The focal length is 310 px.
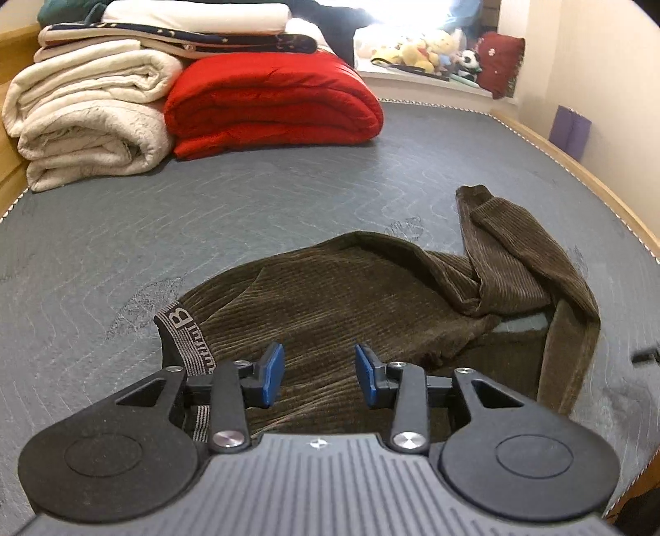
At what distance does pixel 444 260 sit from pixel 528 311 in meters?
0.158

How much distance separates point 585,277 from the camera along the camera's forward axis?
0.471m

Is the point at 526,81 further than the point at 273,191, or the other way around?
the point at 526,81

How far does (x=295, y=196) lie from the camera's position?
23.82 inches

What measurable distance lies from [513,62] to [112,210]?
5.811ft

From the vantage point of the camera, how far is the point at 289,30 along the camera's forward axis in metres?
0.658

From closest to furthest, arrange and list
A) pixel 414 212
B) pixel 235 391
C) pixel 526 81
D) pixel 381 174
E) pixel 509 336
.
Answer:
pixel 235 391
pixel 509 336
pixel 414 212
pixel 381 174
pixel 526 81

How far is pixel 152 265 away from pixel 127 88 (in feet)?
1.812

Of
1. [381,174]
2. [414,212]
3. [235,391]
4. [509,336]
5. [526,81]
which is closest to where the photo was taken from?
[235,391]

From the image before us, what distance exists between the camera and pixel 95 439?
49 millimetres

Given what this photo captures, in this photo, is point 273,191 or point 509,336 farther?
point 273,191

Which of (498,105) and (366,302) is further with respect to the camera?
(498,105)

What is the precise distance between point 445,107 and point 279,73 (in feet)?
3.395

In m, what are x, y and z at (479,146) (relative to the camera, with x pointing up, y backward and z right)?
(0.453, -0.915, 0.548)

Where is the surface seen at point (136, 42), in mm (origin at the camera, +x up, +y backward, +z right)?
(616, -519, -493)

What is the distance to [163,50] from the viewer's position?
1.905 feet

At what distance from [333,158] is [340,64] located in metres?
0.305

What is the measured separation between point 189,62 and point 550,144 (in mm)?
1439

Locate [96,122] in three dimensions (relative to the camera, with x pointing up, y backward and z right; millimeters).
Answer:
(393, -555, -580)

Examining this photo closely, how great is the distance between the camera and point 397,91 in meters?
1.201

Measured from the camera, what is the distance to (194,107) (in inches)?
24.91

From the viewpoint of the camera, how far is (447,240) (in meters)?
0.521

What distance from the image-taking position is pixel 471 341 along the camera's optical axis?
34.3 centimetres
